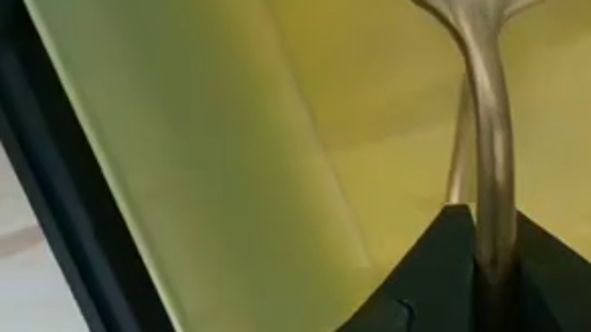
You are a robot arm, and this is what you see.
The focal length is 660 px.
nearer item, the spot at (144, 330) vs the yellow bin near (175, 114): The yellow bin near (175, 114)
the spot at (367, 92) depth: 6.8 inches
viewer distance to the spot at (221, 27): 6.9 inches
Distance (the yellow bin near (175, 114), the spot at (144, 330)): 3.2 inches
